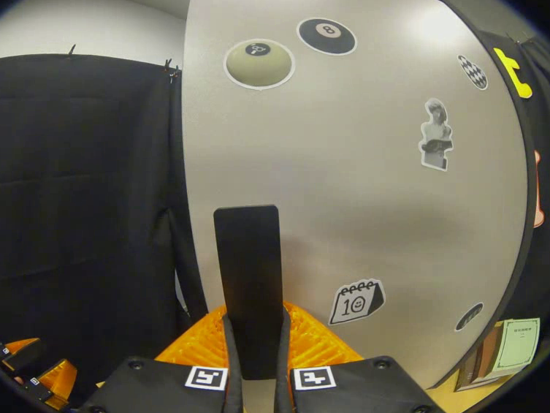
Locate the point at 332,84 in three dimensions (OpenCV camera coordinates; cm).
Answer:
(4.0, -9.2, 13.2)

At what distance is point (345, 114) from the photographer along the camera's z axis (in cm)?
13.4

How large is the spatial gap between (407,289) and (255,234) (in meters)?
0.124

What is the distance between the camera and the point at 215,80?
135mm

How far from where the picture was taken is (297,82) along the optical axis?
0.133 m

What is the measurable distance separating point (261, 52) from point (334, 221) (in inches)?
5.60

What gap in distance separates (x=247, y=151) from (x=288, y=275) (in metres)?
0.094

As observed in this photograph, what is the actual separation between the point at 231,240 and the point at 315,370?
0.243ft

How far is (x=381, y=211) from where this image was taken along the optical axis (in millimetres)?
138

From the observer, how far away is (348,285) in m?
0.143

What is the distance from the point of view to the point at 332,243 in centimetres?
14.1

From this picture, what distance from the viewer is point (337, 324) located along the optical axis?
14.7 cm

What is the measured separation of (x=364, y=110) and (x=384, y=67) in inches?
1.97

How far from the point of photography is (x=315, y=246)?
0.142m

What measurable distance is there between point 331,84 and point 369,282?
153 mm

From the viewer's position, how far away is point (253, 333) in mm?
108

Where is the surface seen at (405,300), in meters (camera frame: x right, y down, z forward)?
(0.098, 0.079, 0.141)

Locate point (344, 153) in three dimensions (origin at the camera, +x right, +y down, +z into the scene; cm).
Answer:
(4.3, -3.7, 13.6)
